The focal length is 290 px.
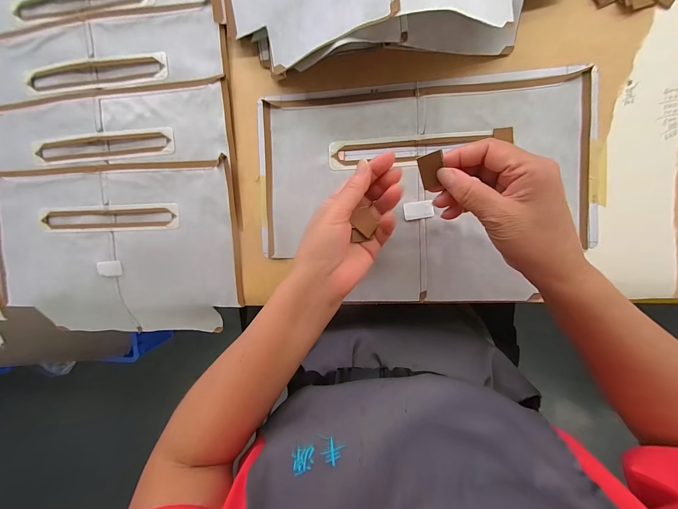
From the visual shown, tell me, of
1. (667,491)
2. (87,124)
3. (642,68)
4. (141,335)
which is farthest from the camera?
(141,335)

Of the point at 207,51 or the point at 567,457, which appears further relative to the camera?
the point at 207,51

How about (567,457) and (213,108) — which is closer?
(567,457)

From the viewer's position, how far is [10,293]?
1.331 ft

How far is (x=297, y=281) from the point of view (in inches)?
9.94

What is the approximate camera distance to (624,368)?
0.835 feet

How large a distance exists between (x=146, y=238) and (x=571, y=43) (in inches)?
21.11

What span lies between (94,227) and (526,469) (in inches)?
20.06

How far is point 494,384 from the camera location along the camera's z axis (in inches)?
13.41

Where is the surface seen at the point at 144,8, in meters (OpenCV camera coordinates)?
(-0.234, -0.296, 0.350)

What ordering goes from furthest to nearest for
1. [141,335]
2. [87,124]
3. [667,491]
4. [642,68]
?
[141,335] > [87,124] > [642,68] > [667,491]

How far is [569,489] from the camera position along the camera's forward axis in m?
0.184

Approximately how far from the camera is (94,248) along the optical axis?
0.377m

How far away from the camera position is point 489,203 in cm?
22.6

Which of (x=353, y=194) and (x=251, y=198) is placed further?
(x=251, y=198)

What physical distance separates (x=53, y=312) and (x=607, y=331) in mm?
649

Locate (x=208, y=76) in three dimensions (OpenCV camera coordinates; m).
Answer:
(-0.157, -0.215, 0.352)

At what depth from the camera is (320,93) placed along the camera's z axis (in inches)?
13.43

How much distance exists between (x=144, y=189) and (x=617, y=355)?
0.525 metres

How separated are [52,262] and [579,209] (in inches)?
25.38

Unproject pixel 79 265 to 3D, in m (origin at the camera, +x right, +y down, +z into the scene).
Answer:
(-0.339, 0.015, 0.382)

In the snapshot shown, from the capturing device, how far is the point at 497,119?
316 millimetres

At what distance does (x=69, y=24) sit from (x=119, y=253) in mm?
287
